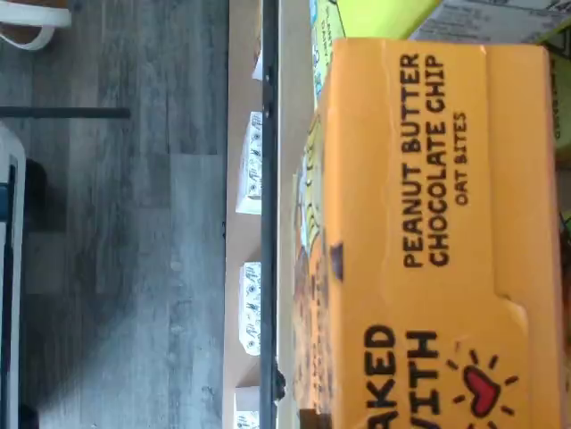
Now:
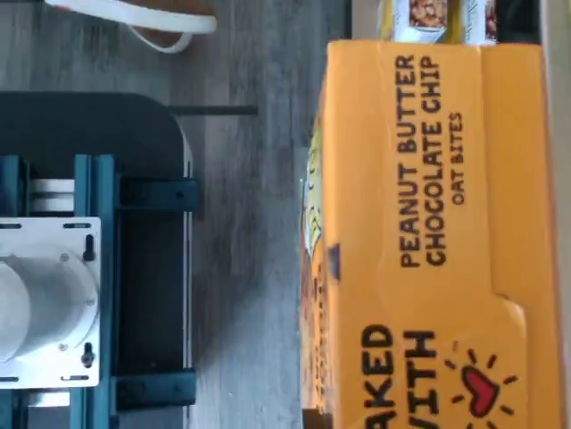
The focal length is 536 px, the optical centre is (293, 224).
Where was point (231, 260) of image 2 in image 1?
[96, 277]
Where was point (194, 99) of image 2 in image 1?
[57, 100]
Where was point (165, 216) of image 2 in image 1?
out of view
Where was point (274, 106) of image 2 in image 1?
[148, 109]
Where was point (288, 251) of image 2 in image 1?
[162, 266]
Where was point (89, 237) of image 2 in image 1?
out of view
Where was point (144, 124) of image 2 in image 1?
out of view
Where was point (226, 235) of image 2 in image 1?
[91, 249]
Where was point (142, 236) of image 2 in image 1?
out of view
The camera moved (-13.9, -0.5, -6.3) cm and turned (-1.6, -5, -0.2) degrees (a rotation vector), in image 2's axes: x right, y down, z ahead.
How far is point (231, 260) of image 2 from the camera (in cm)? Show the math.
Match in image 1: (96, 277)
Lens distortion: small
With the camera's turn undone = (96, 277) rotated by (1.6, 5, 0.2) degrees = (148, 260)
Parallax in x = 148 − 231 = -83 px
Pixels from centre = 148 − 293 = -145 px
Depth = (focal length × move right − pixels from centre × move ahead) ÷ parallax = (536 × (-13.9) − (-145) × (-6.3)) ÷ (-83) = (-7450.4 − 913.5) ÷ (-83) = -8363.9 ÷ (-83) = 100.8 cm
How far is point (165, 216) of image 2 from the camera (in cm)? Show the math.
Match in image 1: out of view, so can't triangulate
Depth ≈ 69.0 cm
